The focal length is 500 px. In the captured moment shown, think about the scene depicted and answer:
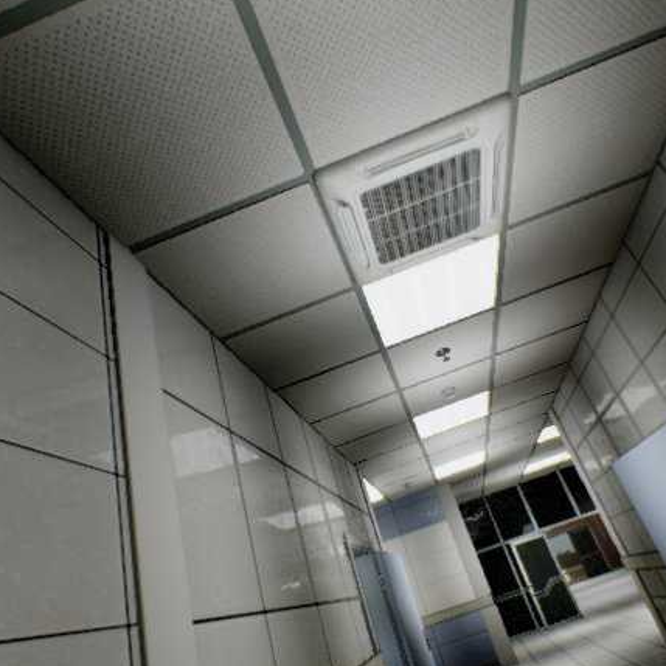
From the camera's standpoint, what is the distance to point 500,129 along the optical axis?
2422 mm

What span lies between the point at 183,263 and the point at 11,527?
1.65 meters

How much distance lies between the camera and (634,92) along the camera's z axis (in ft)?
8.24

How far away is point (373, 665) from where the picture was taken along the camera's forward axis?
378 centimetres

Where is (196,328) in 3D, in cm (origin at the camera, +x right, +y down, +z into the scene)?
(-82, -2, 308)

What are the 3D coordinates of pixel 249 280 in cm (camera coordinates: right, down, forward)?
(-48, -30, 294)

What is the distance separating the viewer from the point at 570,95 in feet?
7.95

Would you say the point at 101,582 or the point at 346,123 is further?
the point at 346,123

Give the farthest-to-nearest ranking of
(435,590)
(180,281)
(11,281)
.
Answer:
(435,590) > (180,281) > (11,281)

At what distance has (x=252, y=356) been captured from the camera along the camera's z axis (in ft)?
12.0

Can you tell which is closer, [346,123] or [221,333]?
[346,123]

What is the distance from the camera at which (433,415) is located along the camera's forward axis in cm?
597

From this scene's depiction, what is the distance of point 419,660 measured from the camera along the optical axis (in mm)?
5379

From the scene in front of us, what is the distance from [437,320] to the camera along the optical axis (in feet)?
13.0

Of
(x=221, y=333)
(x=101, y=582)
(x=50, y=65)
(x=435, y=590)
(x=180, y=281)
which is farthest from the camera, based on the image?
(x=435, y=590)

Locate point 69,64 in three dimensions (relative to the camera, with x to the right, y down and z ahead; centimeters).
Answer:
(-88, -89, 177)

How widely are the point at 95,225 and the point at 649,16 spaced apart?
8.56ft

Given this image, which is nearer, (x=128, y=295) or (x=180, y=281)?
(x=128, y=295)

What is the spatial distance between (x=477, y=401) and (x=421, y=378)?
4.83 ft

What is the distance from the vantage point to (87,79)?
1.82 metres

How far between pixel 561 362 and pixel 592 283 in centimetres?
172

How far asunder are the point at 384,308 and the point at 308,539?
1788mm

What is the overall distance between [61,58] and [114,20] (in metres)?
0.22
